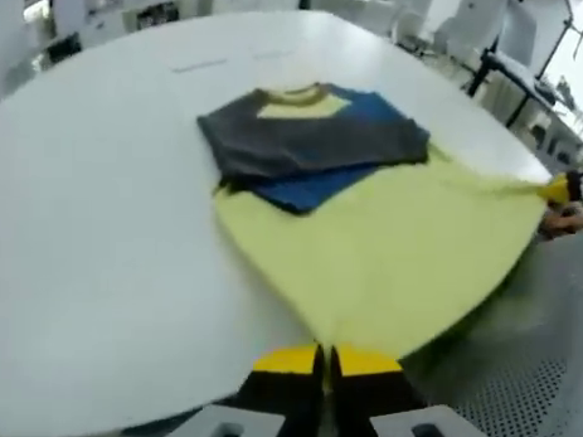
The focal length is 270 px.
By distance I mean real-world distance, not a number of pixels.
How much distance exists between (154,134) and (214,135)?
0.102m

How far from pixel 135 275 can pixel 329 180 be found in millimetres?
228

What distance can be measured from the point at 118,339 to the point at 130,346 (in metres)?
0.014

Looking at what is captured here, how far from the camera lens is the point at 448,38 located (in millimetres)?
2536

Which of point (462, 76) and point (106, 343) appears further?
point (462, 76)

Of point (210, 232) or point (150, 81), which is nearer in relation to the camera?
point (210, 232)

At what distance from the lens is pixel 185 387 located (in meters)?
0.167

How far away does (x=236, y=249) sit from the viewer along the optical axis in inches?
9.60

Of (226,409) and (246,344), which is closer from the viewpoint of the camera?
(226,409)

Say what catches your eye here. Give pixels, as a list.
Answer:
- plain white round table (74, 226)
- grey perforated mesh chair (515, 377)
- pale yellow cloth garment (396, 257)

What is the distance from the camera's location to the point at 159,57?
528 millimetres

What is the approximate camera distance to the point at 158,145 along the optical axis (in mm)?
323

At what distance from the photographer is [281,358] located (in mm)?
97

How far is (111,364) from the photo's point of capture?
0.166m

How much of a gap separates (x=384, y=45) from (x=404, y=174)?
2.324 feet

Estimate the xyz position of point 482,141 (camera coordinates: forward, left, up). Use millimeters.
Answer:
(433, -388, 167)

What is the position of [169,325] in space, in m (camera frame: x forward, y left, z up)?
(0.196, 0.105, -0.087)

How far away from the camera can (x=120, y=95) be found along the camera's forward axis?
411mm
